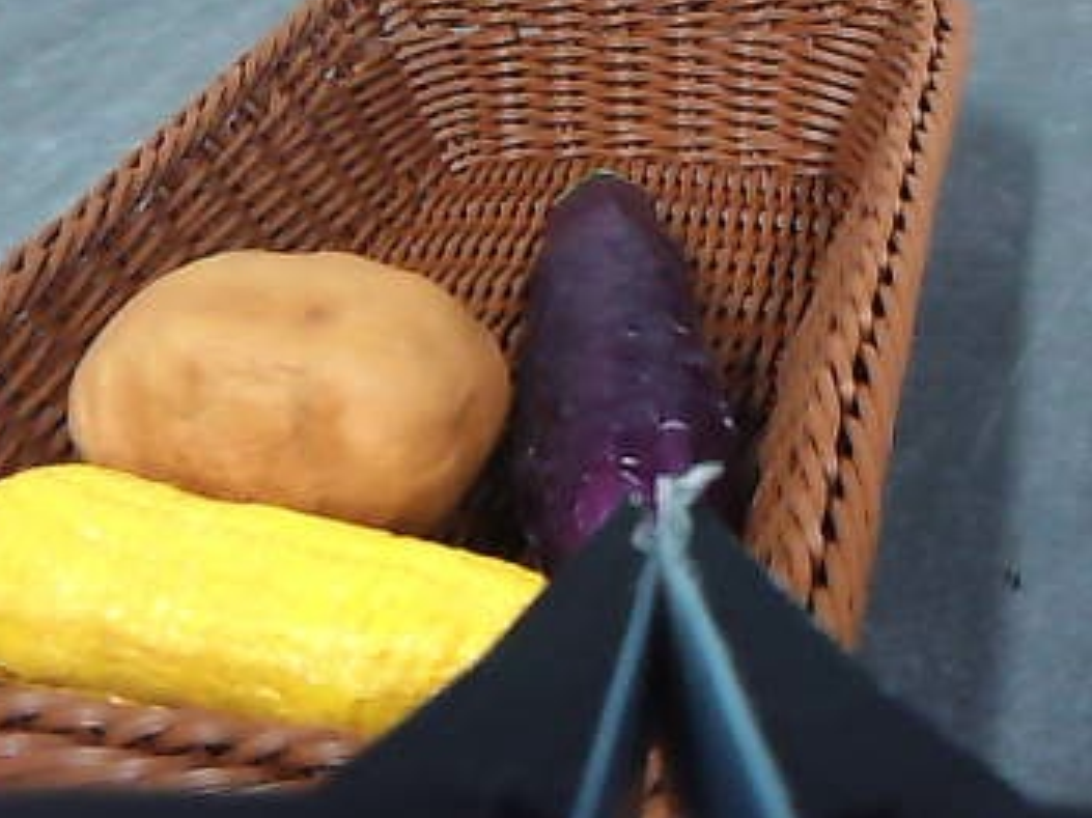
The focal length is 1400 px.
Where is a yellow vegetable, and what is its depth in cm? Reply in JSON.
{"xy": [88, 580], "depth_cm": 23.5}
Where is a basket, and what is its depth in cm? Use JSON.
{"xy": [409, 122], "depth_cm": 42.5}
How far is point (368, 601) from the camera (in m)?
0.226
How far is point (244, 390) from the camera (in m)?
0.255
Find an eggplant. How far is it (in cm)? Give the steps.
Location: (623, 402)
Opposite edges: (517, 382), (705, 341)
Span in pixels = √((705 − 517)² + (382 − 341)²) = 192 px
Real span ≈ 3.9 cm
Distance from the camera = focal length × real span ÷ span in pixels = 1400 × 3.9 ÷ 192 = 28.4 cm
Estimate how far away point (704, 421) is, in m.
0.258
